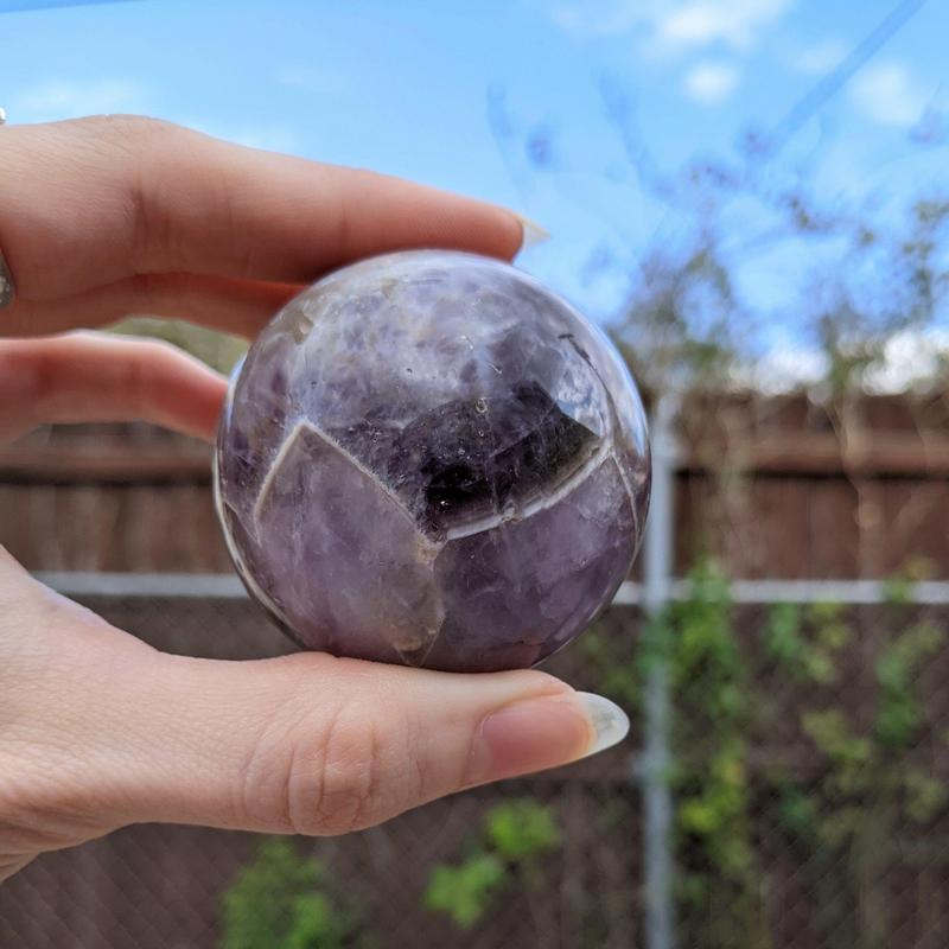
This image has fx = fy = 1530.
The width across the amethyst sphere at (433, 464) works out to 6 cm.
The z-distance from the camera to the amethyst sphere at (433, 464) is 19 cm.
